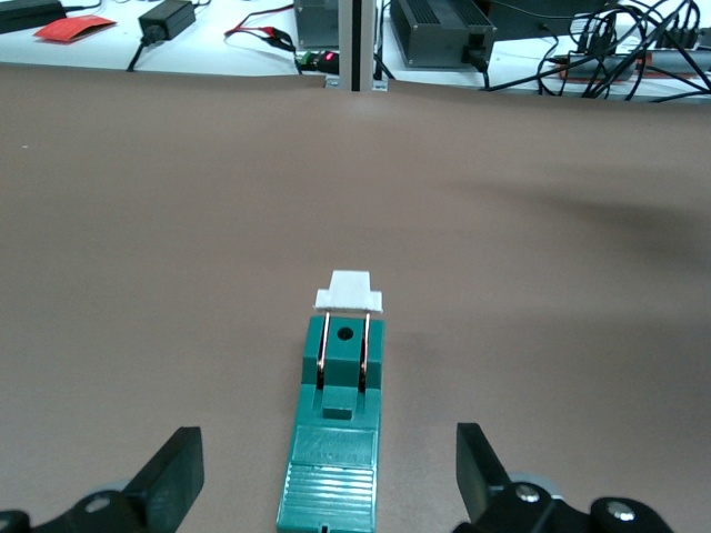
Need depth of pixel [690, 478] from the camera. Answer in millimeters. A rough figure will do. Format: JSON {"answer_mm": 222}
How far apart are pixel [649, 233] and pixel [450, 341] in real space, point to point (millimeters)? A rough figure will do. Format: JSON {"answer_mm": 215}
How much distance separates the camera from pixel [387, 493] (millimeters)? A rough figure will do. Format: JSON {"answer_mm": 213}
